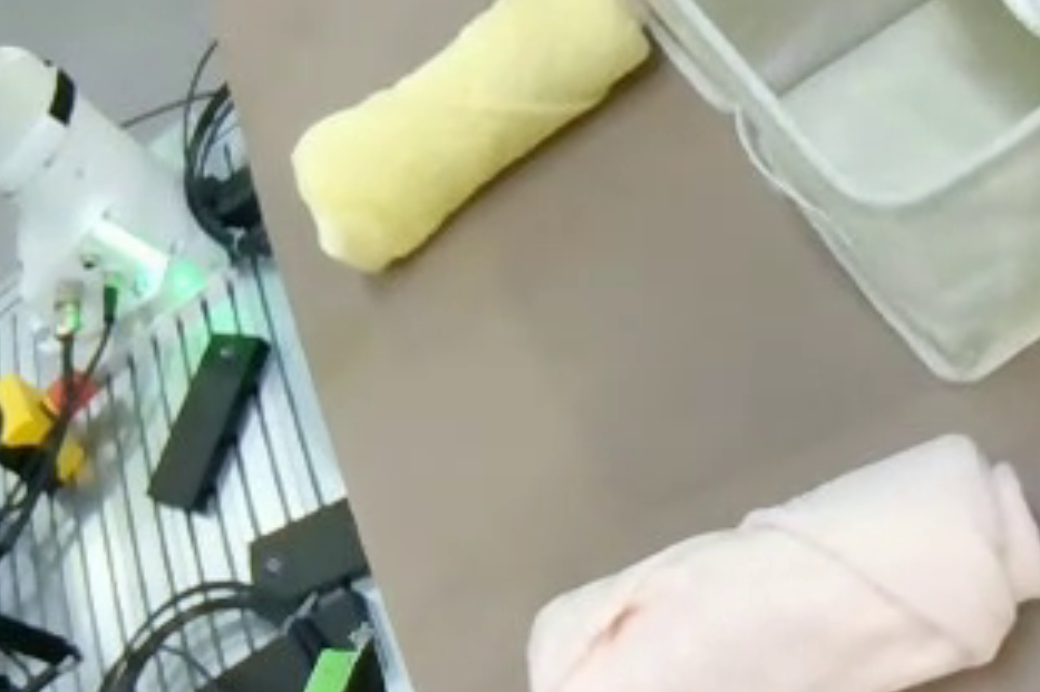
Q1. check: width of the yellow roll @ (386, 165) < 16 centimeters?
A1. Yes.

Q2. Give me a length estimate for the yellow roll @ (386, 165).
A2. around 21.5 centimeters

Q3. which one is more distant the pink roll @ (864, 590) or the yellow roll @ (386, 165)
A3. The yellow roll is the more distant one.

